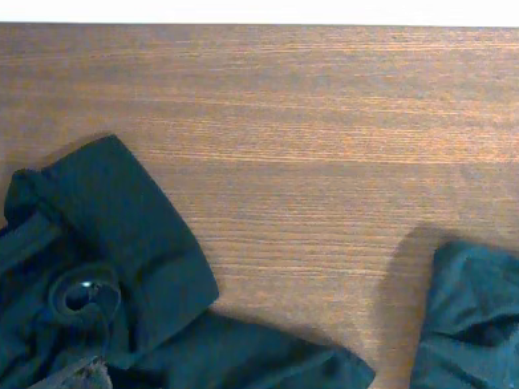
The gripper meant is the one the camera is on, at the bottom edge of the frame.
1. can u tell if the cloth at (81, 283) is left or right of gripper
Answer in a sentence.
Relative to my fingers, the cloth at (81, 283) is on my left.
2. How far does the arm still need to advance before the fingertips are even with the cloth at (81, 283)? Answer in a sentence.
The fingertips would come level with the cloth at (81, 283) after a forward move of 0.176 m.
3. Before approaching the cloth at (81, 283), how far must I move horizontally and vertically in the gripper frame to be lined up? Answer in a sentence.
The in-plane displacement from the gripper axis to the cloth at (81, 283) amounts to 0.167 m to the left and 0.095 m down.
